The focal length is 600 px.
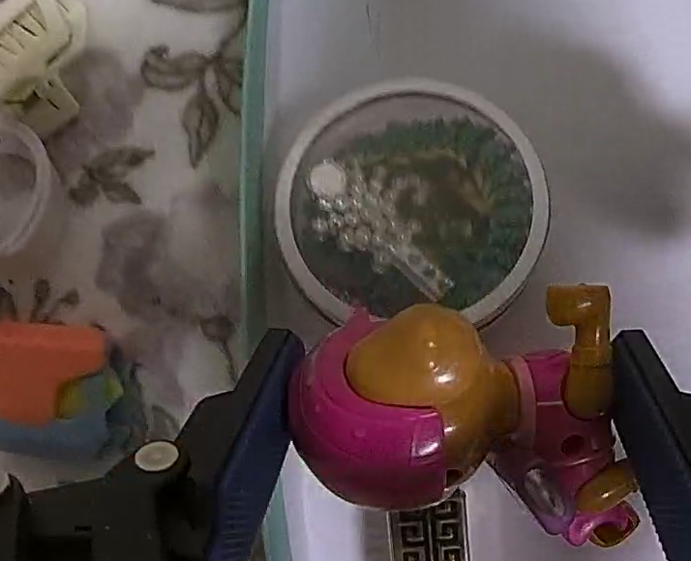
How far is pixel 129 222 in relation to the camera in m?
0.189

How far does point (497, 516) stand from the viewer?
156 millimetres

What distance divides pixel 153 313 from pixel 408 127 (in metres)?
0.098

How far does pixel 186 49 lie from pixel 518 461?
17.6 centimetres

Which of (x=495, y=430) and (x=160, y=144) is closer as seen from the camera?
(x=495, y=430)

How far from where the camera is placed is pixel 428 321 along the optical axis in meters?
0.095

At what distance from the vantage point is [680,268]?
6.41 inches

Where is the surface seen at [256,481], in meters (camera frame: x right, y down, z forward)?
(-0.015, 0.032, 0.090)

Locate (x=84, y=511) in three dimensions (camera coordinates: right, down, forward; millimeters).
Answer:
(-38, 34, 76)

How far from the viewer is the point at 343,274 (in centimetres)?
14.5

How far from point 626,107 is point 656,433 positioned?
13.4 centimetres

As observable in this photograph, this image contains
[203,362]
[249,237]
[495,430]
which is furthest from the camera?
[203,362]

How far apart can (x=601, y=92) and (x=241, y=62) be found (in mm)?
125

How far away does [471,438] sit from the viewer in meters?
0.098

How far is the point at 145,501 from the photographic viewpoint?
0.238 feet

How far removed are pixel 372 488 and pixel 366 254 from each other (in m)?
0.065

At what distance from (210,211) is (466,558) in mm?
127

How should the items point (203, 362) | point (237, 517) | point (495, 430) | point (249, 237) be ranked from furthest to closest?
point (203, 362) → point (249, 237) → point (495, 430) → point (237, 517)

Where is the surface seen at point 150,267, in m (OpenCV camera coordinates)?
(-0.063, -0.003, 0.185)

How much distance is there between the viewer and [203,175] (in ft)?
0.621

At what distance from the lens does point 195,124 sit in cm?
19.4

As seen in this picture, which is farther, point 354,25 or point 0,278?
point 354,25

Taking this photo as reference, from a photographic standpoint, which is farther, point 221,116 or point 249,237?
point 221,116
